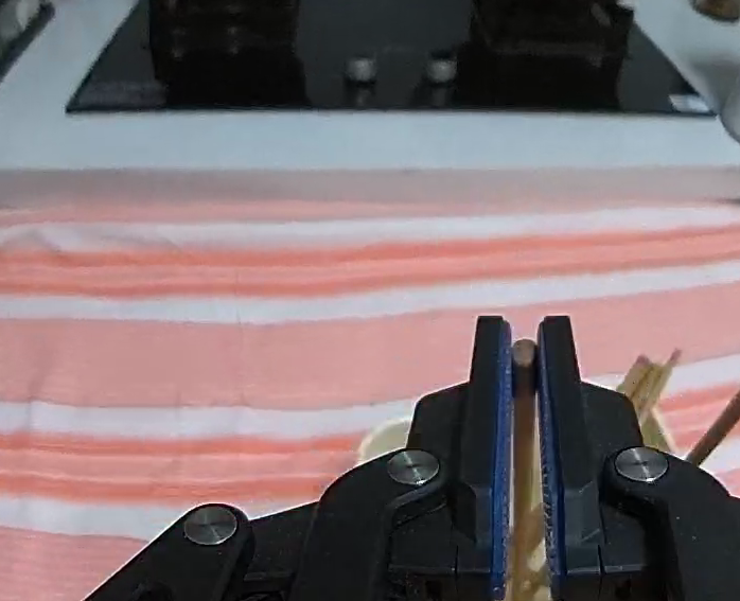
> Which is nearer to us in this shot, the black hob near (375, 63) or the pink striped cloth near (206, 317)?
pink striped cloth
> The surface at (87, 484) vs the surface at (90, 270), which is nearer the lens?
surface at (87, 484)
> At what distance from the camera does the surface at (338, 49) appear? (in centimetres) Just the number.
75.1
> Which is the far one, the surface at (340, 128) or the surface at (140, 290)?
surface at (340, 128)
